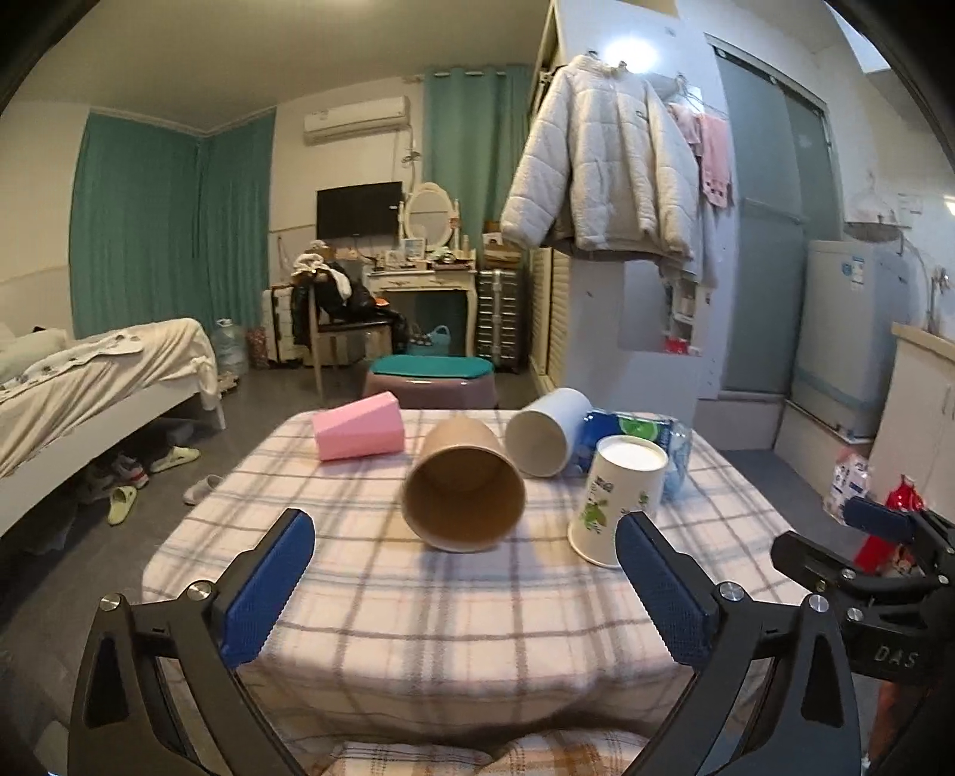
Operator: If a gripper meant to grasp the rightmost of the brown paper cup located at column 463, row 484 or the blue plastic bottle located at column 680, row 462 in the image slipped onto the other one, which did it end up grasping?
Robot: the brown paper cup
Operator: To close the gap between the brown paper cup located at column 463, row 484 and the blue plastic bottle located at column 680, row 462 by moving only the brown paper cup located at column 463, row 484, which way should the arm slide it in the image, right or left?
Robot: right
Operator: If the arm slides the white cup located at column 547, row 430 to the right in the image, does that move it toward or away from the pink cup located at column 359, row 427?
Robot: away from
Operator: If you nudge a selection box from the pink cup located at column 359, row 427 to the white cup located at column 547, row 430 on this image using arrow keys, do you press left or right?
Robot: right
